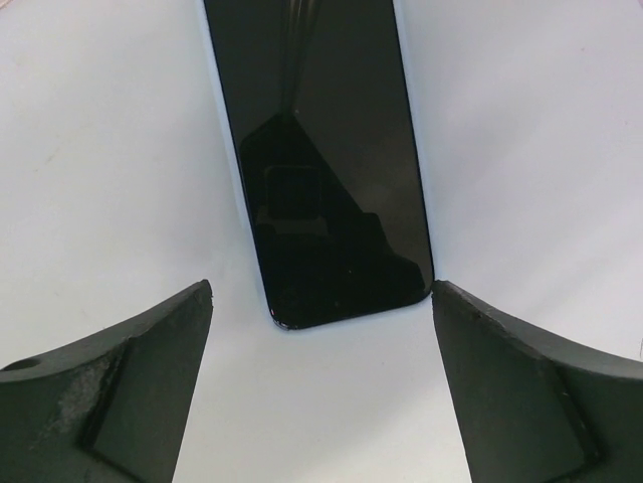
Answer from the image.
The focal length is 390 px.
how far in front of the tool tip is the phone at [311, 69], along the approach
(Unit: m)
0.068

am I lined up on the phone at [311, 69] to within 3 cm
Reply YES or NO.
NO.

